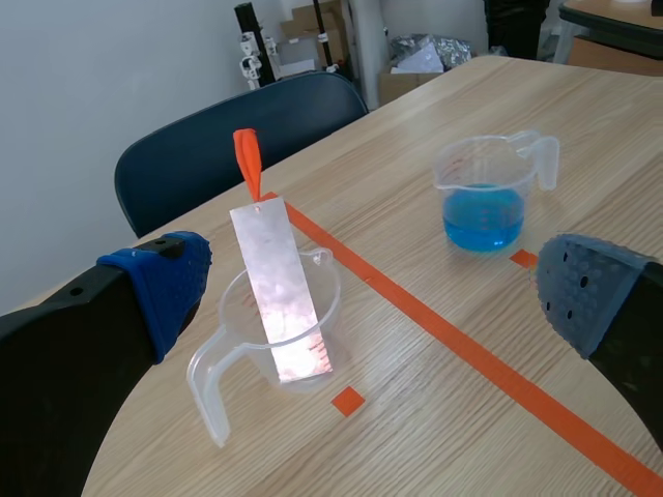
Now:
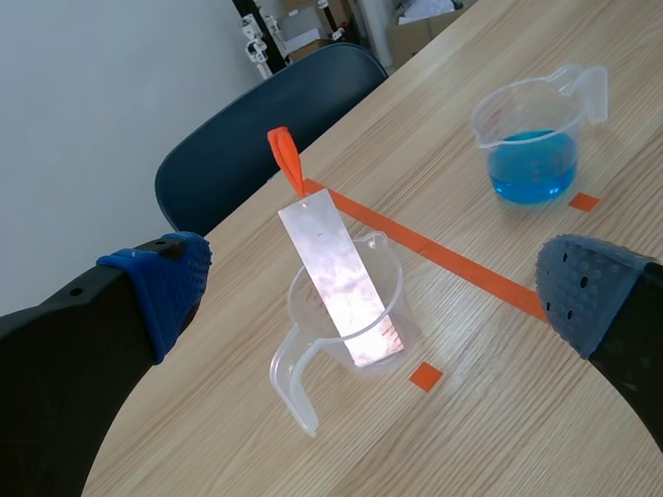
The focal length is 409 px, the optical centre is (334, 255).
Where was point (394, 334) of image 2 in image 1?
[322, 352]
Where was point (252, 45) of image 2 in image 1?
[247, 60]
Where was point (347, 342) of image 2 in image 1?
[274, 350]
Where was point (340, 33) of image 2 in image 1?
[334, 69]
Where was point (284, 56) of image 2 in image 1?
[276, 78]
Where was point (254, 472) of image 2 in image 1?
[151, 478]
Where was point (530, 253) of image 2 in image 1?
[468, 297]
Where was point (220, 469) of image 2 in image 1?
[114, 471]
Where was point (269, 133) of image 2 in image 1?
[236, 132]
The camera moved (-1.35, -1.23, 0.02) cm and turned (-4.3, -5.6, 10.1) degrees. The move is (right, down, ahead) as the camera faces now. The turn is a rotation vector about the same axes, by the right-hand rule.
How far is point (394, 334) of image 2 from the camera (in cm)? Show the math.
In image 1: (322, 352)
Lens distortion: small
Without the rotation = (322, 352) rotated by (4.3, 5.6, -10.1) degrees = (376, 318)
Shift in x = 376 − 394 = -18 px
Pixels from centre = 376 − 334 = 42 px
Depth = (focal length × move right − pixels from centre × move ahead) / shift = (409 × (-1.35) − 42 × 0.02) / (-18) = (-552.15 − 0.84) / (-18) = -552.99 / (-18) = 30.7 cm
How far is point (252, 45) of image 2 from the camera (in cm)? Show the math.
In image 1: (247, 60)
Lens distortion: small
Without the rotation = (247, 60) rotated by (4.3, 5.6, -10.1) degrees = (249, 41)
Shift in y = 41 − 45 = -4 px, too small to triangulate
Depth by eye ≈ 166.5 cm
